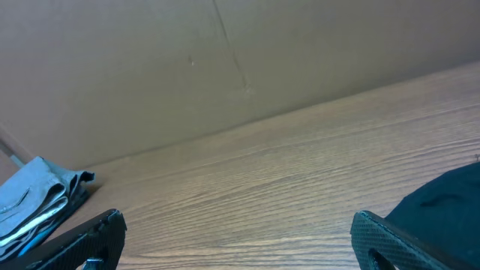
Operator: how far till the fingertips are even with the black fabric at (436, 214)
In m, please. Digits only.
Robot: 0.122
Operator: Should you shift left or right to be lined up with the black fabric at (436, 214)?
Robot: right
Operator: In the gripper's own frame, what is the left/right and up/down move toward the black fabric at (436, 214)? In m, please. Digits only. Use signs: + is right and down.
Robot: 0.205, 0.108
